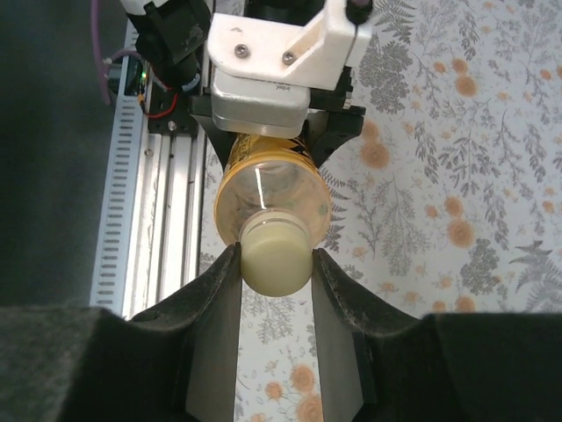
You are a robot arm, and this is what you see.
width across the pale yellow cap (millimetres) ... 29
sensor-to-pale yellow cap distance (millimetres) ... 140
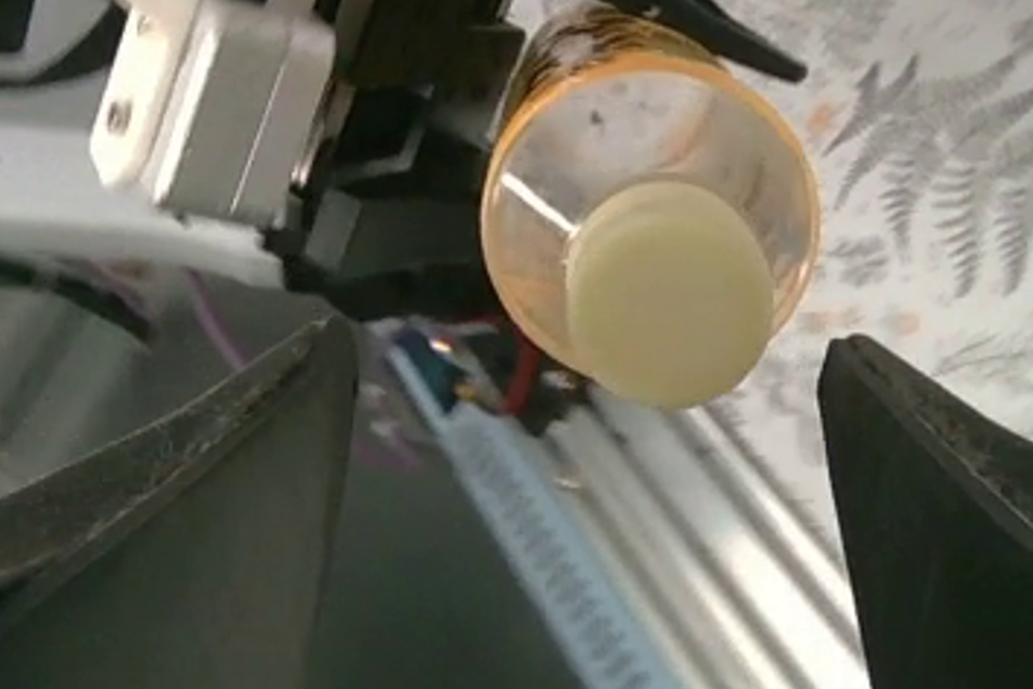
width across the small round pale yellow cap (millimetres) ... 29
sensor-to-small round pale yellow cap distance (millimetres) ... 162
